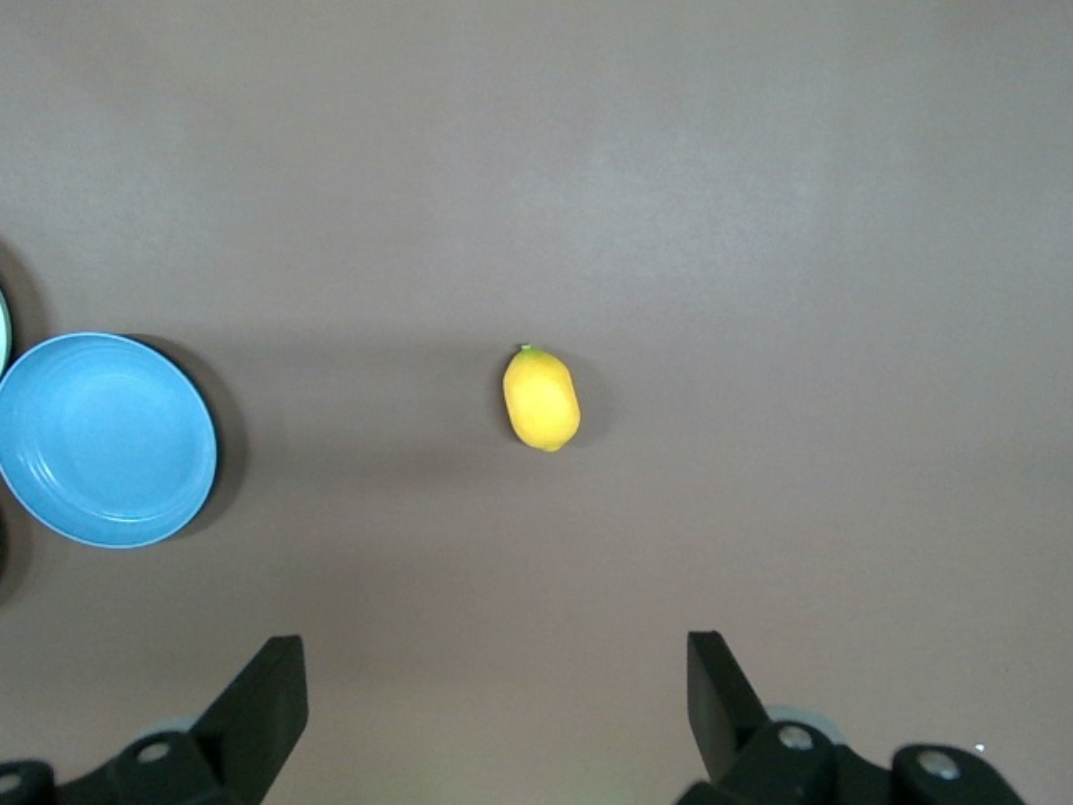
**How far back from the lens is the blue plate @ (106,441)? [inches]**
23 inches from the camera.

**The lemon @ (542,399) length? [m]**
Probably 0.10 metres.

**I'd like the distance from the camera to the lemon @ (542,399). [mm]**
It's about 531 millimetres away.

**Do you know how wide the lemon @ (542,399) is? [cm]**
I'd put it at 6 centimetres.

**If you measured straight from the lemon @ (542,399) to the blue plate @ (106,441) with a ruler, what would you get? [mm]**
Around 403 millimetres.

